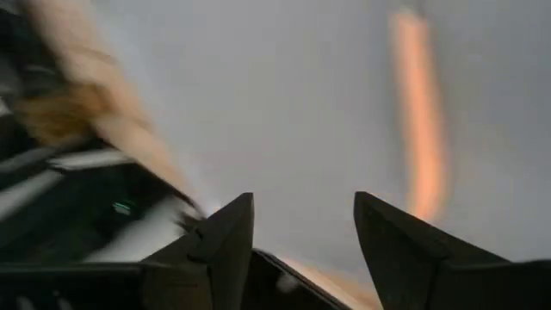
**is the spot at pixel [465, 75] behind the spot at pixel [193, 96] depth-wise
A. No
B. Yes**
A

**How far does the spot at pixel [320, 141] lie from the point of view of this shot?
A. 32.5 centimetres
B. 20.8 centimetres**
B

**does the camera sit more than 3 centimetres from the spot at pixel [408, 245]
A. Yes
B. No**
A

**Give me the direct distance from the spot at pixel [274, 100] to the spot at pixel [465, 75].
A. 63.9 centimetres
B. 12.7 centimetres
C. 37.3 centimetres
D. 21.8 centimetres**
B

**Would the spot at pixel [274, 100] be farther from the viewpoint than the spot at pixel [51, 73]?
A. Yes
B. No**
B

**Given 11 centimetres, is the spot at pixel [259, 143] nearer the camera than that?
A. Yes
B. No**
B

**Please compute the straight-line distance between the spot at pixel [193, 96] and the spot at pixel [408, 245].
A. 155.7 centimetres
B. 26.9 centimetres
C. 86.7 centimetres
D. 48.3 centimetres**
B

